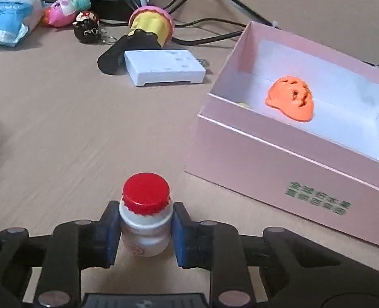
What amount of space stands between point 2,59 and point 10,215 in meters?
0.215

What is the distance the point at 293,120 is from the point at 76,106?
0.215 metres

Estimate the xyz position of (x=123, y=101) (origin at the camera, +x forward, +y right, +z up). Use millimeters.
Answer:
(275, -60, 49)

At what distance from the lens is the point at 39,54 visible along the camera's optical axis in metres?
0.308

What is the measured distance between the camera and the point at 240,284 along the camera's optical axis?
2.60 inches

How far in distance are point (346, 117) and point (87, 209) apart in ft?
1.016

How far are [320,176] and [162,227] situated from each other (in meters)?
0.115

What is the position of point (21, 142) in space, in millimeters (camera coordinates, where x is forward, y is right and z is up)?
(210, -129, 8)

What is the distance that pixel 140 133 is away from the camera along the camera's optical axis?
0.249 m

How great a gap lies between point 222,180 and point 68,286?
6.66 inches

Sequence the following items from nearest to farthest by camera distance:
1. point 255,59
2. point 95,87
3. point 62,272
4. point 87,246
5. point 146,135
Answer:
point 62,272
point 87,246
point 146,135
point 95,87
point 255,59

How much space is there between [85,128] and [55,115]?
0.032m

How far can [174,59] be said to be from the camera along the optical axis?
1.048ft

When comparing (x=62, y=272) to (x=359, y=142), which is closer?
(x=62, y=272)

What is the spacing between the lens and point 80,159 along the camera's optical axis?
0.214 metres

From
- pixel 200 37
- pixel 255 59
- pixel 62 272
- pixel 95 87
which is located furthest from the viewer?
pixel 200 37

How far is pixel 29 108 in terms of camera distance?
23.9 centimetres

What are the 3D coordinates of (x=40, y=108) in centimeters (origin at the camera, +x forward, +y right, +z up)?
(24.2, -13.0, 3.9)

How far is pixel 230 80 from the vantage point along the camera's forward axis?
28.8 cm

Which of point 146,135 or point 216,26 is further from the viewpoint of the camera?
point 216,26

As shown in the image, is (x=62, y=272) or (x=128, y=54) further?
(x=128, y=54)

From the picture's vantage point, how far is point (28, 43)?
0.321m

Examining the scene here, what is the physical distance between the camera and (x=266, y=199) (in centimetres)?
21.8
